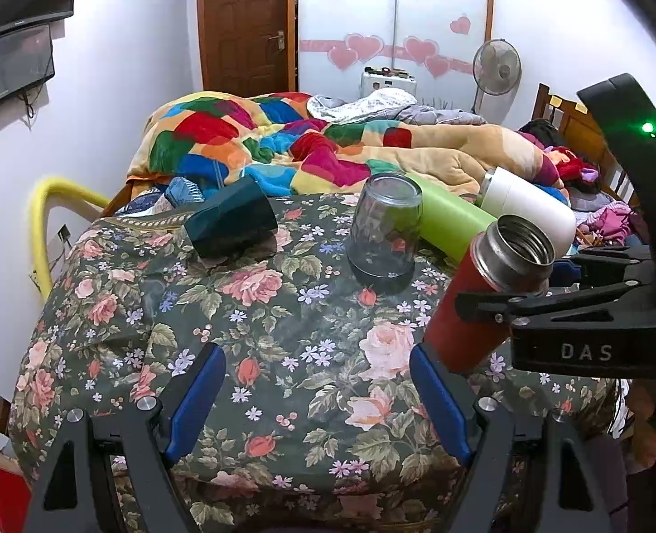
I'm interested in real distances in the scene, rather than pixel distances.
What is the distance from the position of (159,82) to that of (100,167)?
987mm

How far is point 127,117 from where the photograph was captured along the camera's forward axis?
123.7 cm

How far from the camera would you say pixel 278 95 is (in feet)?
3.182

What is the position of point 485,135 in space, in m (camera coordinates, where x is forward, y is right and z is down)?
(0.621, 0.437, -0.363)

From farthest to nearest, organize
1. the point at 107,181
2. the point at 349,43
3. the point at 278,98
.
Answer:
the point at 349,43
the point at 107,181
the point at 278,98

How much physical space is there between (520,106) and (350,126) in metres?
1.550

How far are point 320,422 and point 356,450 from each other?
3.4 cm

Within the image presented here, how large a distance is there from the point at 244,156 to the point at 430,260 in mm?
527

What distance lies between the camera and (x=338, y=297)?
26.0 cm

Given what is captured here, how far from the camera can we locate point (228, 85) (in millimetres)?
2190

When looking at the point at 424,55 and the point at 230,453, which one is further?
the point at 424,55

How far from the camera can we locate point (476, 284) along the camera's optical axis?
146mm

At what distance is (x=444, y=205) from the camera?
274mm

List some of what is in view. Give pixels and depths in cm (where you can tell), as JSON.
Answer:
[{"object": "colourful quilt", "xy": [299, 136], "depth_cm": 73.1}, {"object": "clear glass", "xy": [383, 228]}, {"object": "yellow rail", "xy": [38, 219]}, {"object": "dark teal cup", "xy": [231, 217], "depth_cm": 26.2}, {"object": "floral tablecloth", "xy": [272, 326], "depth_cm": 23.9}]

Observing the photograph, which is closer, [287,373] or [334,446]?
[334,446]

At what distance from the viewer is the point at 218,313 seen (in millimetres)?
245

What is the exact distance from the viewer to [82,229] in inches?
38.27

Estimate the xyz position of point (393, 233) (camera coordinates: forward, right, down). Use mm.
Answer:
(244, 58, -29)
